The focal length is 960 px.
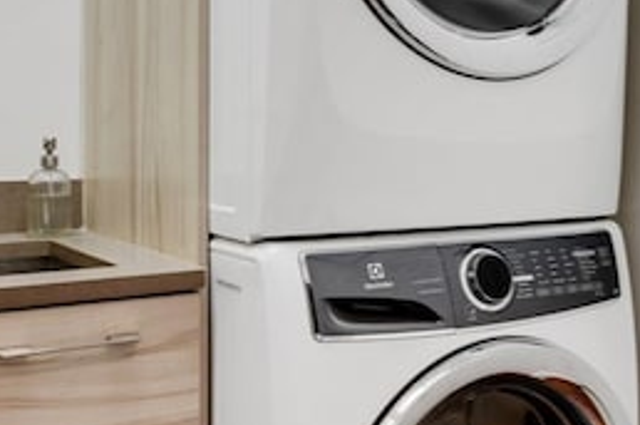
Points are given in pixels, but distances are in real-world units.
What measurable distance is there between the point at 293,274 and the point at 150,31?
53cm

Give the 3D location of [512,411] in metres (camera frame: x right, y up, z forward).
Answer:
(0.31, -0.31, 1.55)

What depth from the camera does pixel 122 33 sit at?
169 cm

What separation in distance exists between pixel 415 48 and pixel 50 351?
628mm

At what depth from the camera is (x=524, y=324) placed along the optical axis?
145 centimetres

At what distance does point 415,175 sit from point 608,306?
0.42 metres

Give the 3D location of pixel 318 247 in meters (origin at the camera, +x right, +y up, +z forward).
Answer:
(0.00, -0.05, 1.32)

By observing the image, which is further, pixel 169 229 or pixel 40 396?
pixel 169 229

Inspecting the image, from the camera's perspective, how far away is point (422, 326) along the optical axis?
136cm

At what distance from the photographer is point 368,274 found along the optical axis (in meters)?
1.34

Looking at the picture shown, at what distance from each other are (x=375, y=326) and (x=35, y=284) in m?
0.45

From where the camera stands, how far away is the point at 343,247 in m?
1.34

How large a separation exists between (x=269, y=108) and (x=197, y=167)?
0.20m

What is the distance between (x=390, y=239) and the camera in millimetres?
1384

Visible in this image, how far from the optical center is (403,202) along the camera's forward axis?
1.38m

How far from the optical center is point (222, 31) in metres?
1.34

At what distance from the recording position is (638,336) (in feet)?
5.57

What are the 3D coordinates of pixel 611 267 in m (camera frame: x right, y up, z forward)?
(0.48, -0.09, 1.57)

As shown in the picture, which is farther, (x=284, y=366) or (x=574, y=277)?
(x=574, y=277)

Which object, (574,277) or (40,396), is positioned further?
(574,277)

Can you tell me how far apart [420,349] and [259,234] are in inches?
10.9
